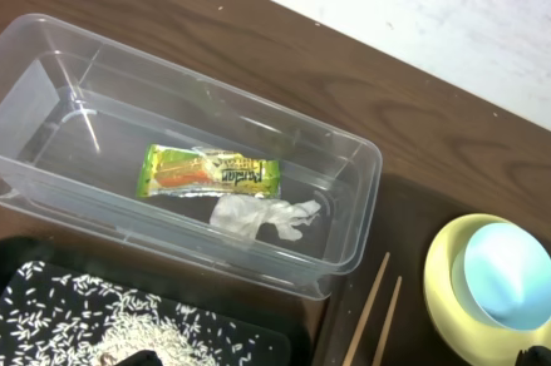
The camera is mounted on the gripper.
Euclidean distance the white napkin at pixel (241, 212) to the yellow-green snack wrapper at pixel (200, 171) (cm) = 6.5
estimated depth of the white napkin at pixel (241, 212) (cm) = 39.0
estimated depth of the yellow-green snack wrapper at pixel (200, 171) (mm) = 408
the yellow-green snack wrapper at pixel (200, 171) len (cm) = 13.2
